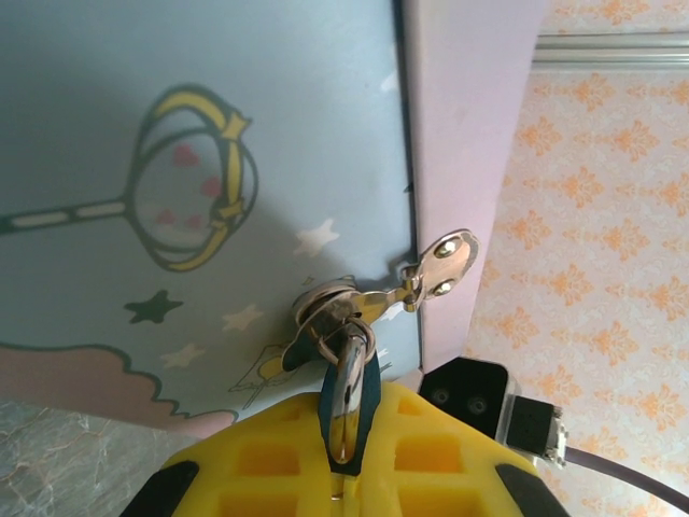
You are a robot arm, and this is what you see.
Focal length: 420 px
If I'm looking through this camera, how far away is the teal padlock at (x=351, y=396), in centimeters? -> 6.9 centimeters
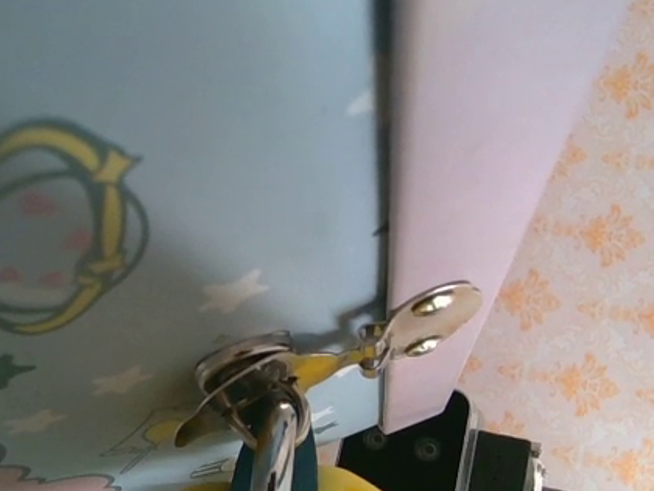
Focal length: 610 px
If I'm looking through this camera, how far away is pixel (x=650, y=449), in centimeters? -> 59.3 centimeters
